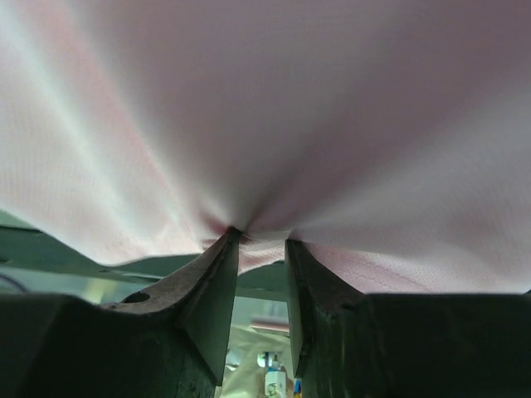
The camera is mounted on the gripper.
Q1. Say whether the arm needs to shift left or right to align with the pink t-shirt at pixel (290, 99).
A1. right

Q2. distance from camera to the pink t-shirt at pixel (290, 99)? Use centimeters. Digits only.
A2. 10.1

